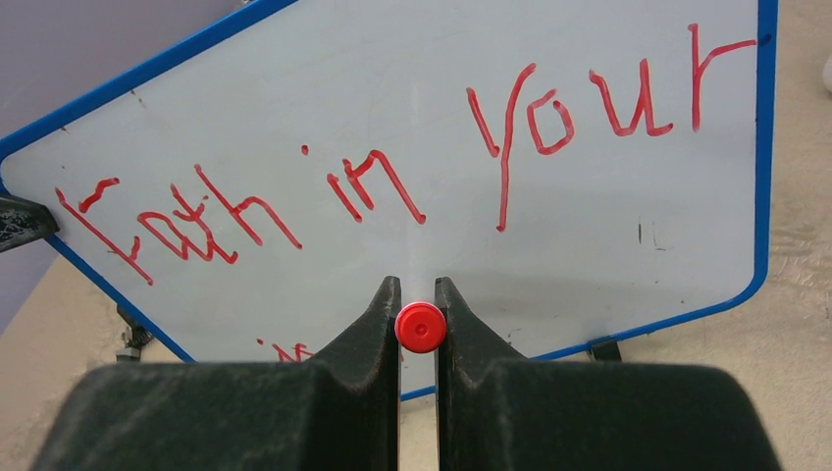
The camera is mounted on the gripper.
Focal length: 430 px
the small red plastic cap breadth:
1.1cm.
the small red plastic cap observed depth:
9.4cm.
